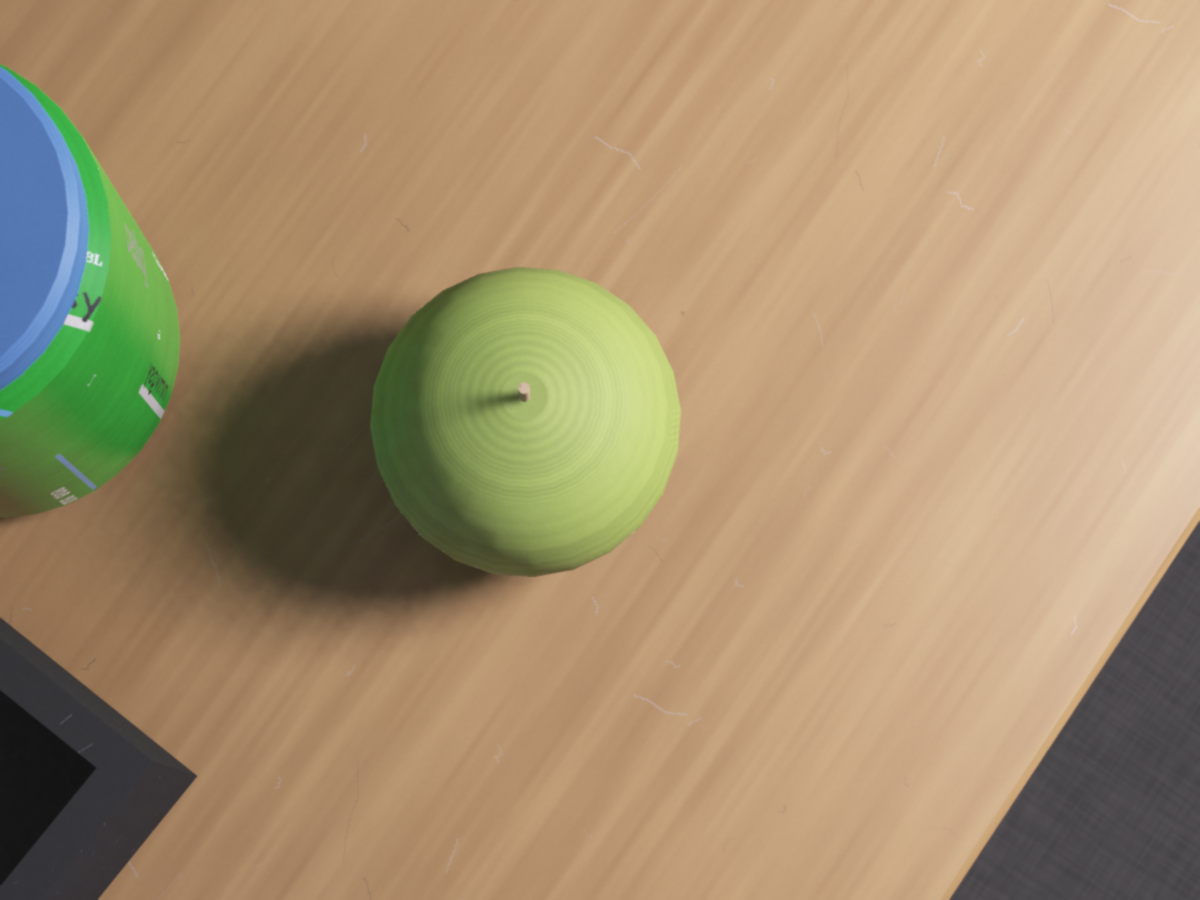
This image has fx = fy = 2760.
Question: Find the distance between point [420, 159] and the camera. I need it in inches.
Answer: Measured from the camera, point [420, 159] is 26.9 inches away.

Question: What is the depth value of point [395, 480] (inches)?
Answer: The distance between the lens and point [395, 480] is 24.6 inches.

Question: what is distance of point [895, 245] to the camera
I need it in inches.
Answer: Looking through the camera, point [895, 245] is about 26.9 inches away.

